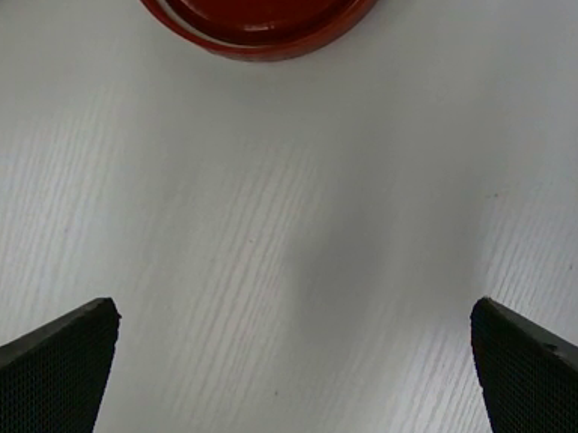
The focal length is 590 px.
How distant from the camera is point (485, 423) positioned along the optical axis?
23.4 cm

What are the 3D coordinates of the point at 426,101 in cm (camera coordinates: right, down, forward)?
(5.5, -4.6, 23.5)

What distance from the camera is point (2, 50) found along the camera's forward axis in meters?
0.268

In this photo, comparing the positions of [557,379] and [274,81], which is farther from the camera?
[274,81]

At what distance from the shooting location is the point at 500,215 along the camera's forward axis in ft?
0.757

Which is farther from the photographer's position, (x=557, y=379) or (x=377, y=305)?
(x=377, y=305)

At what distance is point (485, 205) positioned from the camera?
232 millimetres

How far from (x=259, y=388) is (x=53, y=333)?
0.486 feet

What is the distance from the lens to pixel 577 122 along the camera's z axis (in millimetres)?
224

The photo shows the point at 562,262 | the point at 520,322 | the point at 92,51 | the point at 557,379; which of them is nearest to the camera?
the point at 557,379

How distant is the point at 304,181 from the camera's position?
245 millimetres

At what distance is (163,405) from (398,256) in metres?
0.122

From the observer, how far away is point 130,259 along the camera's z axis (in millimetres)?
260

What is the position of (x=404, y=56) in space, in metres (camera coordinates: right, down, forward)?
(0.046, -0.064, 0.236)

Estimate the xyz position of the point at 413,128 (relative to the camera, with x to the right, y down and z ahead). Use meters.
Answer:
(0.050, -0.035, 0.236)

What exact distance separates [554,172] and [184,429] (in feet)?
0.620

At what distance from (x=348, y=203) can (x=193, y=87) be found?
8.2 cm

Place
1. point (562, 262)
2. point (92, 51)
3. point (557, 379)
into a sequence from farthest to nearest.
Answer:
point (92, 51), point (562, 262), point (557, 379)

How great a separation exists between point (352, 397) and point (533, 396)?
0.143 metres

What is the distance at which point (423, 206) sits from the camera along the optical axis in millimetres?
236

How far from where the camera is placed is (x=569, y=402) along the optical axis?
3.71 inches

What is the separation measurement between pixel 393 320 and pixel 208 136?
0.109 m
